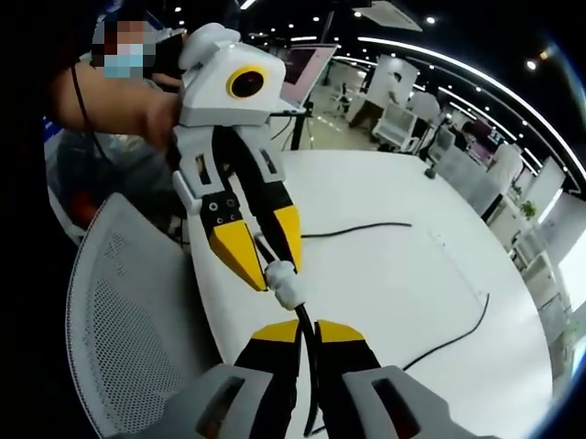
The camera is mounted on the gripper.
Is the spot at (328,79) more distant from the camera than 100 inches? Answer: yes
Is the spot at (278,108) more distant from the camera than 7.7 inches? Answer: yes
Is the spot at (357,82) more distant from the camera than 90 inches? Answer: yes
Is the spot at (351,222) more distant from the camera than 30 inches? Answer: no
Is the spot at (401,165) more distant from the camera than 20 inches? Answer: yes
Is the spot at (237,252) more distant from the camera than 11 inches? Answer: no
